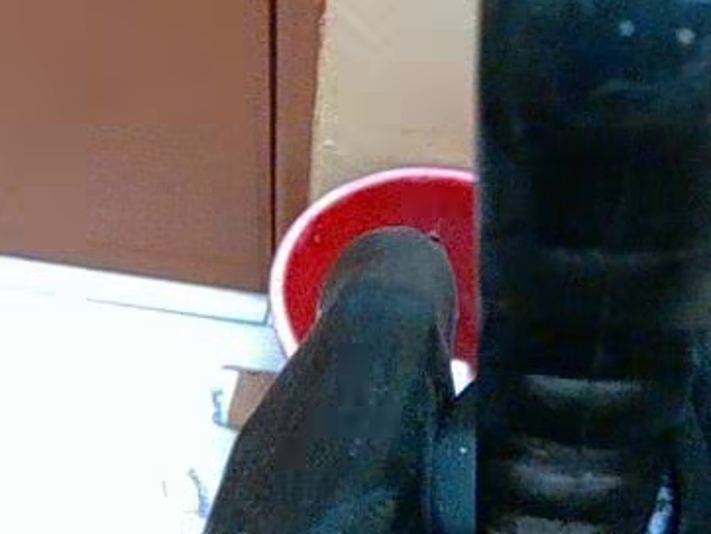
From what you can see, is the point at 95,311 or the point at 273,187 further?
the point at 95,311

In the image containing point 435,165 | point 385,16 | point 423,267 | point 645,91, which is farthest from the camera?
point 435,165

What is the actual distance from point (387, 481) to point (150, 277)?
90.5 cm

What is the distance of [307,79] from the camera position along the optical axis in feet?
2.160

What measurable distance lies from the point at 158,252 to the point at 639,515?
0.863 metres

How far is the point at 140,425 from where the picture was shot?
2.803 ft

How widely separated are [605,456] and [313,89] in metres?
0.627

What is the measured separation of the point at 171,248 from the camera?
886 mm

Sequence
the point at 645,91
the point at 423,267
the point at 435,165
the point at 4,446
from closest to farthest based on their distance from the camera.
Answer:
the point at 645,91, the point at 423,267, the point at 435,165, the point at 4,446

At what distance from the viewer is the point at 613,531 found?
0.066 meters

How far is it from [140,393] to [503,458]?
848 millimetres

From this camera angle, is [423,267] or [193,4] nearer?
[423,267]

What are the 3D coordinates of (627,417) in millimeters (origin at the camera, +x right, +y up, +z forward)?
(21, -11, 60)

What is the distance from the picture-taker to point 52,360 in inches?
35.03

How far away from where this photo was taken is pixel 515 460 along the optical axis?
65mm

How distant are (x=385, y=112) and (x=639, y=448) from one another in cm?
62.8

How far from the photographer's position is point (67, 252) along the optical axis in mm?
919

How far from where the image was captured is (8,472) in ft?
2.691

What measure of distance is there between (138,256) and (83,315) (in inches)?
3.55

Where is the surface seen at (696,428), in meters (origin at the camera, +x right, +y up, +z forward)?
(0.028, -0.014, 0.065)

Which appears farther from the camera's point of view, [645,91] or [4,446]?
[4,446]

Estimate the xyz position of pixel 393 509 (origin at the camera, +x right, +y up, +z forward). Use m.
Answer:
(0.003, -0.018, 0.061)

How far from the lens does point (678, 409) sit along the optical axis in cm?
6.1
